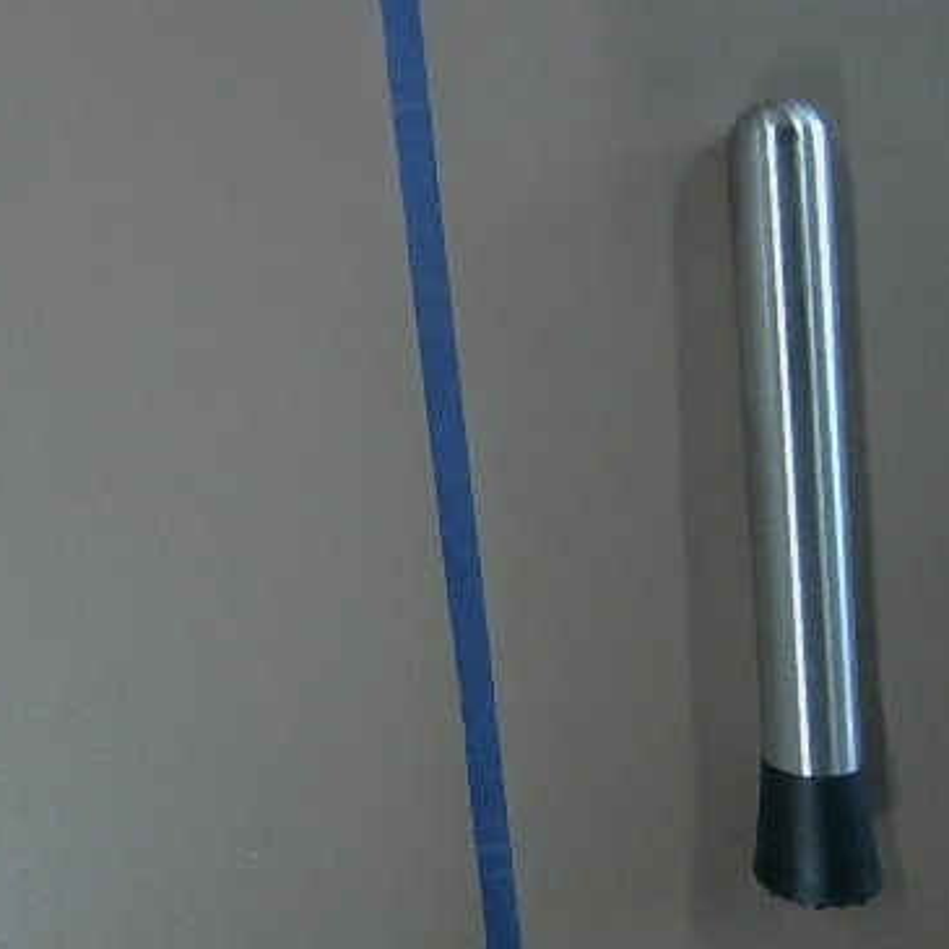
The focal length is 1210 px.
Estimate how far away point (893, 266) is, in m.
0.32
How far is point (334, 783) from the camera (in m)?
0.34
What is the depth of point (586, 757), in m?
0.34
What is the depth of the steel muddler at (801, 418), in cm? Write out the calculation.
Actual size ~ 21.0 cm
Edges: (790, 102), (819, 907)
Size in the image = sqrt((819 - 790)**2 + (907 - 102)**2) = 806 px
Distance = focal length * actual size / size in the image = 1210 * 21.0 / 806 = 31.5 cm
